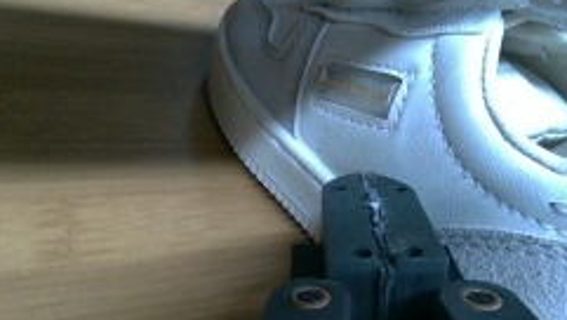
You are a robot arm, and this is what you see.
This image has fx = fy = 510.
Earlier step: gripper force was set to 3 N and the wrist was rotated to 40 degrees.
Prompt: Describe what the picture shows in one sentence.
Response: A dark gripper is in front of a white shoe with stitched panels, which rests on a brown wood-grain surface.

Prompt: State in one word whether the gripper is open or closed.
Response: Closed

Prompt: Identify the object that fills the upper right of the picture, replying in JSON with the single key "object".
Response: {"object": "white shoe"}

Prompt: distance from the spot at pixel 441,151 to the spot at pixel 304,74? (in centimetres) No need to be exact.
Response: 4

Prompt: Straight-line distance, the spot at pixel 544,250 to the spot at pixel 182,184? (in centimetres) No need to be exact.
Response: 9

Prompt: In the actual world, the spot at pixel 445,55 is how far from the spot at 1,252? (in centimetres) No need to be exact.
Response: 10

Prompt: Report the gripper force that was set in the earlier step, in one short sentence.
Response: The gripper force was set to 3 N.

